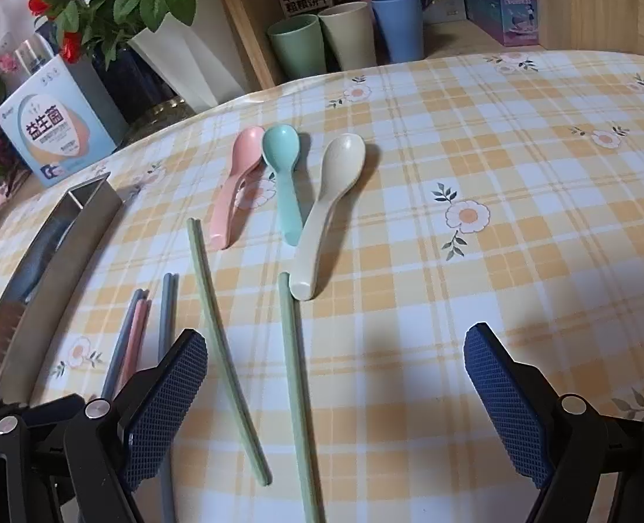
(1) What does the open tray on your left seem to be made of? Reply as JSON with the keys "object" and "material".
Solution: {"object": "open tray", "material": "metal"}
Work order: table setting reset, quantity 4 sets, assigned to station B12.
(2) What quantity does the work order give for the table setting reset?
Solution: The work order gives a quantity of 4 sets.
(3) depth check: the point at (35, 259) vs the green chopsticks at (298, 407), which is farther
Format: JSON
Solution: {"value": "point at (35, 259)"}
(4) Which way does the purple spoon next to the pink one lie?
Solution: It's teal, not purple; its handle points toward you.
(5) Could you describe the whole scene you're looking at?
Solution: A table with a yellow and white checked, flowered cloth holds three spoons in pink, teal and cream, along with several green, blue and pink chopsticks. A metal tray sits at the left, with a box and red flowers behind it, and cups stand on a wooden surface at the back. Two black gripper fingers with blue textured pads reach in from the bottom corners.
